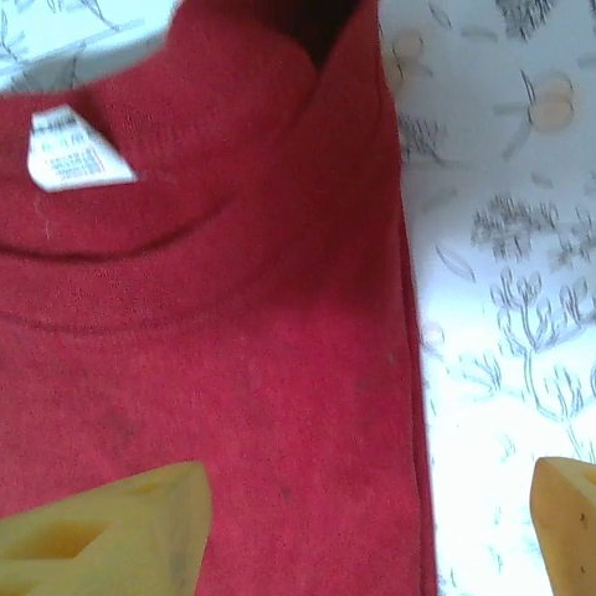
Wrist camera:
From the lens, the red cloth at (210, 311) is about 141 millimeters away.
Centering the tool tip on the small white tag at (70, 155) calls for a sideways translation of 81 millimeters to the left.
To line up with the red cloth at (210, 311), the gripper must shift left.
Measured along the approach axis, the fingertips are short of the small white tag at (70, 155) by 67 millimeters.
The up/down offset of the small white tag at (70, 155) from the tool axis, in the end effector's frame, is 51 millimeters up.
